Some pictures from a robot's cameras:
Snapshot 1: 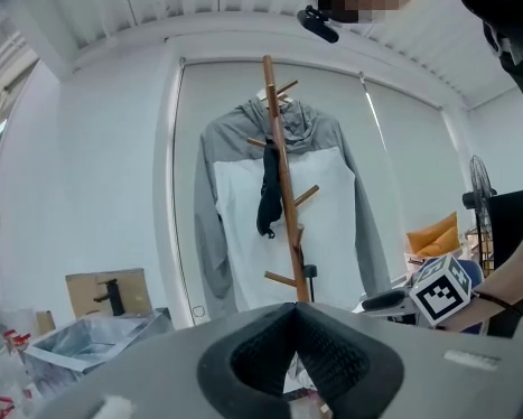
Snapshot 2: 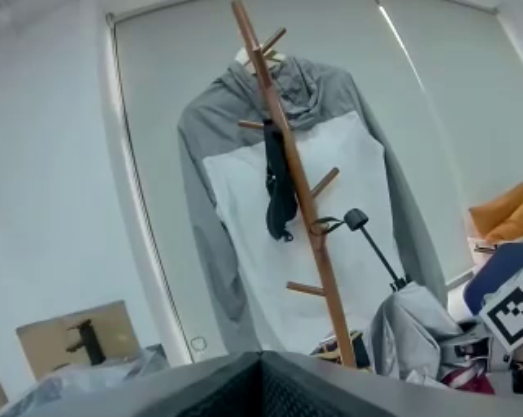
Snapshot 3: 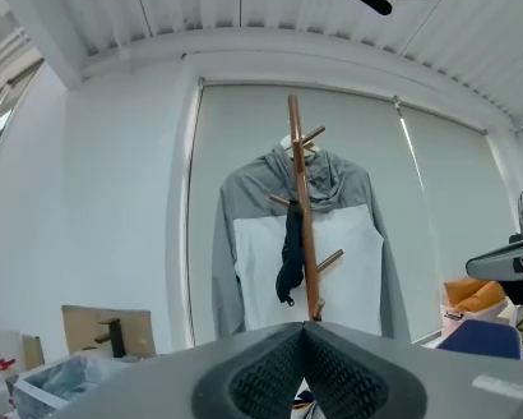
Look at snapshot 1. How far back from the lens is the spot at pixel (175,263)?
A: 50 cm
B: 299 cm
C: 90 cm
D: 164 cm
C
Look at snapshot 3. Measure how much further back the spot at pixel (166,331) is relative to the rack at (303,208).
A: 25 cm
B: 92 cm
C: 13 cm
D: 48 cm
A
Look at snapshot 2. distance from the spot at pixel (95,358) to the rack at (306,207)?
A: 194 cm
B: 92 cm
B
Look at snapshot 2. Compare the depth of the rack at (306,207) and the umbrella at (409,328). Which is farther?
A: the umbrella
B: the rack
B
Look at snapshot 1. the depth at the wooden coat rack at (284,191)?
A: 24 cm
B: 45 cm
B
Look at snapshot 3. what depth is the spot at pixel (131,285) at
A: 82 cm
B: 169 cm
A
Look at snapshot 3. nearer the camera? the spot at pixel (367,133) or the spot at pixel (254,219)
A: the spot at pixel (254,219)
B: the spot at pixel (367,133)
A
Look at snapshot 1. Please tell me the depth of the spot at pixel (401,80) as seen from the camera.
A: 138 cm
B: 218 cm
A
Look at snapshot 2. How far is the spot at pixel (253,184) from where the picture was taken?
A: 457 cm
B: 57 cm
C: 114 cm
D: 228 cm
B
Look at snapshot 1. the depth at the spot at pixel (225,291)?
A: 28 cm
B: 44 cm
B
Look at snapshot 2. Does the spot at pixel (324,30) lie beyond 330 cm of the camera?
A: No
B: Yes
A
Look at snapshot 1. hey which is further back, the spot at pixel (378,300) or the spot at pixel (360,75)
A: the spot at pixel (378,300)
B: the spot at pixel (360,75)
B
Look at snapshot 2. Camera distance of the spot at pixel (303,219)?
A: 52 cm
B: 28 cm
A
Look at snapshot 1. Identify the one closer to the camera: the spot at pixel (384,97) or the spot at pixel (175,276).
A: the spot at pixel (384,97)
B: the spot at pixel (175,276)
B
